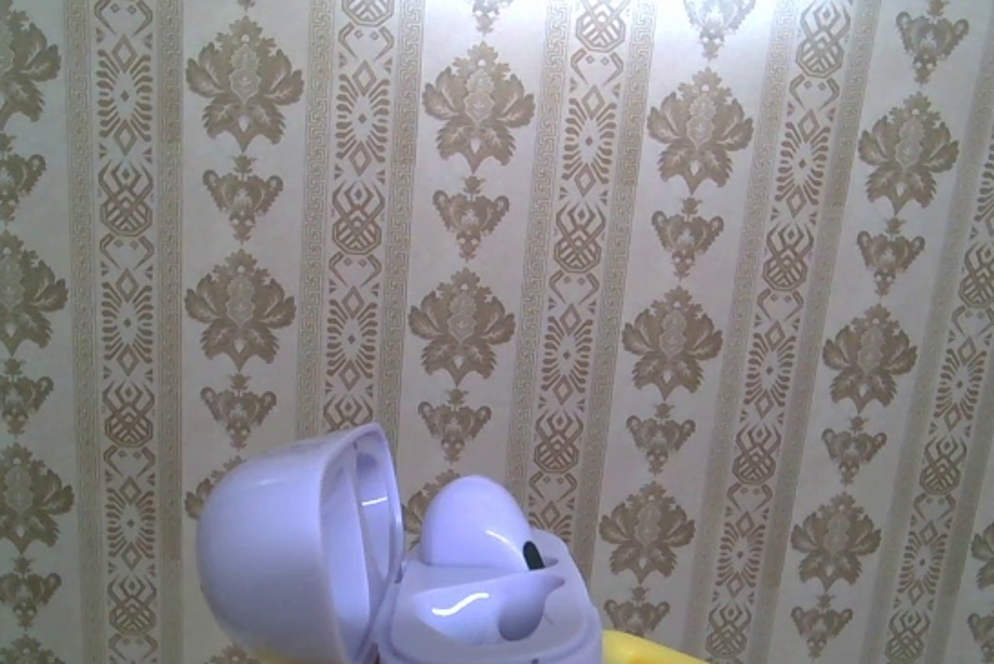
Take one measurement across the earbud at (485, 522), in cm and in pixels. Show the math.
True size ≈ 1.2 cm
Edges: (424, 518), (527, 525)
Size in pixels = √((527 - 424)² + (525 - 518)²) = 103 px
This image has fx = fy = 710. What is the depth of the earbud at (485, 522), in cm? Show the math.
Depth = focal length × true size / size in pixels = 710 × 1.2 / 103 = 8.3 cm
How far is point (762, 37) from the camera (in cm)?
44.0
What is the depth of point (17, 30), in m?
0.410
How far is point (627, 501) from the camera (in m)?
0.496
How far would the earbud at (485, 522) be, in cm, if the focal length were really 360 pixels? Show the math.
Depth = focal length × true size / size in pixels = 360 × 1.2 / 103 = 4.2 cm
